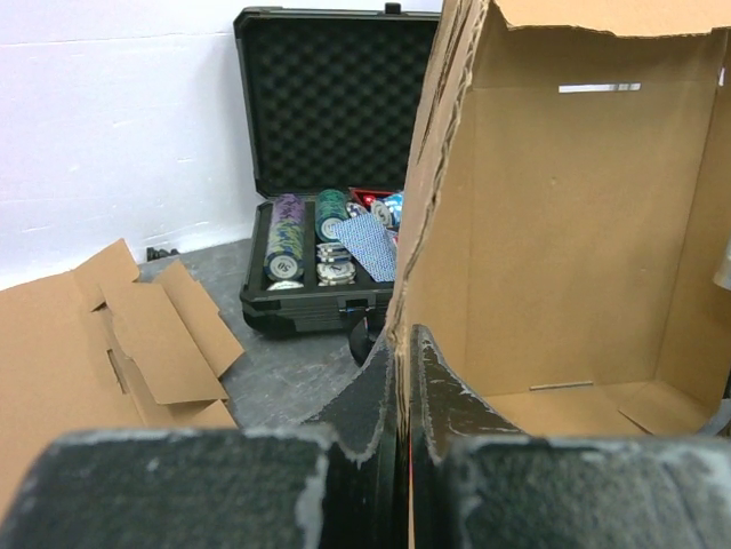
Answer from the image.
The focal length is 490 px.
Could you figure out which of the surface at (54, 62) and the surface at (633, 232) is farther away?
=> the surface at (54, 62)
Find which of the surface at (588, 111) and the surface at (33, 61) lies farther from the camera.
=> The surface at (33, 61) is more distant.
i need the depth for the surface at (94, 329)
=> About 481 mm.
